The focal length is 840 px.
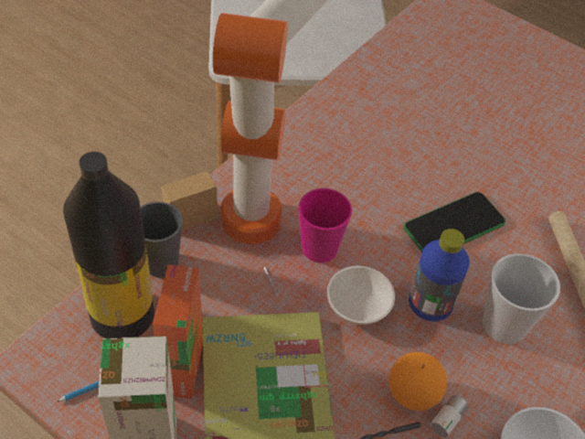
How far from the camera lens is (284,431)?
1.052 m

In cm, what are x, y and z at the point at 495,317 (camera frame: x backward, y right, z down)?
(-112.7, 27.2, 13.1)

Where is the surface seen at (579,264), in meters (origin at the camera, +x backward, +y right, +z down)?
(-1.226, 0.417, 0.066)

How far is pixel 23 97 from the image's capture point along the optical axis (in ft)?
8.284

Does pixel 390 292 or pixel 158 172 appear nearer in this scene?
pixel 390 292

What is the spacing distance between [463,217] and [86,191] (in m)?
0.609

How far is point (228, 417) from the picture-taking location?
1059 millimetres

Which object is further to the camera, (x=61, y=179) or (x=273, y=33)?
(x=61, y=179)

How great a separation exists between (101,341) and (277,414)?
0.261 metres

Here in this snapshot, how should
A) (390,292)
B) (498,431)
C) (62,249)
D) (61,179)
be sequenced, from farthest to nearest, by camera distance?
(61,179) → (62,249) → (390,292) → (498,431)

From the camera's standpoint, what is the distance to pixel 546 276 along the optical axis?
44.33 inches

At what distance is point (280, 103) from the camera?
8.429 feet

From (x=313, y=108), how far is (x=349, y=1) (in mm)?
820

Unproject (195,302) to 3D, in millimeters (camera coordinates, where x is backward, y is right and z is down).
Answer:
(-1005, -116, 99)

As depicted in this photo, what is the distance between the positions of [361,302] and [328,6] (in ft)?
3.782

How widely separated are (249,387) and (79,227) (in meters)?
0.308

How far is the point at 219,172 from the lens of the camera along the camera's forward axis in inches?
52.44

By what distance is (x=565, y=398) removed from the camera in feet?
3.670

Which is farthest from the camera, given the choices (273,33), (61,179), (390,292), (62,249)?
(61,179)

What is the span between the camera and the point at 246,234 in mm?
1225

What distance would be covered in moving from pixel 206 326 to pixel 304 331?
134 millimetres

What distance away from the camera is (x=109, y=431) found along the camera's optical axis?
3.047 feet

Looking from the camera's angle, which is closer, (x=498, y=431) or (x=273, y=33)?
(x=273, y=33)
